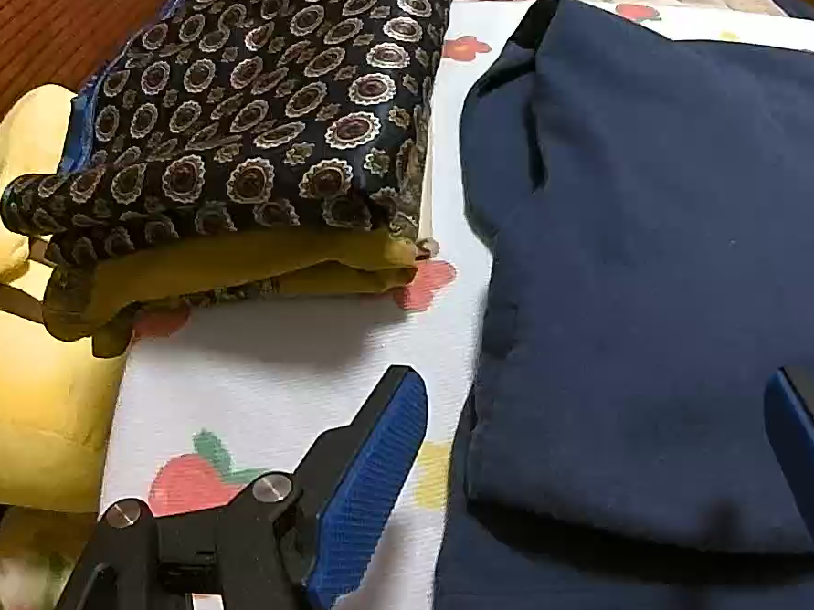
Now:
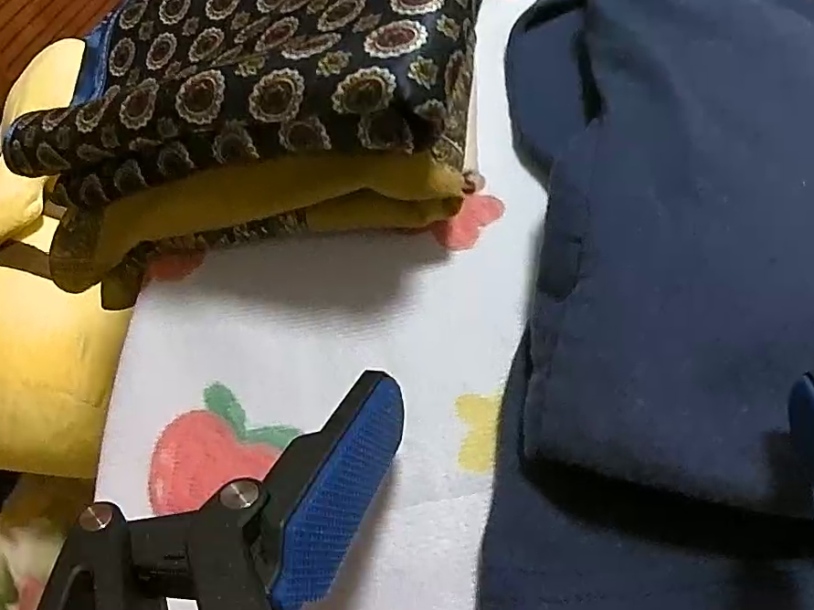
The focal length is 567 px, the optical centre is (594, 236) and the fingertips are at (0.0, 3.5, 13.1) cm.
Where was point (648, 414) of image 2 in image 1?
[575, 462]
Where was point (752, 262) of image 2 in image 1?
[678, 324]
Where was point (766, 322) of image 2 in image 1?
[689, 379]
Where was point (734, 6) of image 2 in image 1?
[679, 67]
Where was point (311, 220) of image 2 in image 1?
[284, 286]
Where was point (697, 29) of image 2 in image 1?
[640, 93]
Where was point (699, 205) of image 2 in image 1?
[633, 267]
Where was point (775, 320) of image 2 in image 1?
[697, 376]
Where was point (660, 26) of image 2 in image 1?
[603, 92]
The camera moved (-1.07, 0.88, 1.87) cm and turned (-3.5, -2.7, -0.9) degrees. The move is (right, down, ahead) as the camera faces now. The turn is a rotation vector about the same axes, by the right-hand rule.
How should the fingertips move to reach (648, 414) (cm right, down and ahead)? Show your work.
In image 1: (575, 462)
Lens distortion: too large to triangulate
Depth by eye ≈ 11.6 cm
Right of the camera ≈ 1.1 cm
Down from the camera ≈ 3.8 cm
Offset = (right, down, depth) - fingertips = (1.1, 3.8, 11.6) - (0.0, 3.5, 13.1) = (1.1, 0.3, -1.5) cm
Between the fingers? yes
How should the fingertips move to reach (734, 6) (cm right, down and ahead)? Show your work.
In image 1: (679, 67)
Lens distortion: too large to triangulate
Depth by eye ≈ 24.2 cm
Right of the camera ≈ 6.5 cm
Down from the camera ≈ -10.7 cm
Offset = (right, down, depth) - fingertips = (6.5, -10.7, 24.2) - (0.0, 3.5, 13.1) = (6.5, -14.2, 11.1) cm
Between the fingers? no
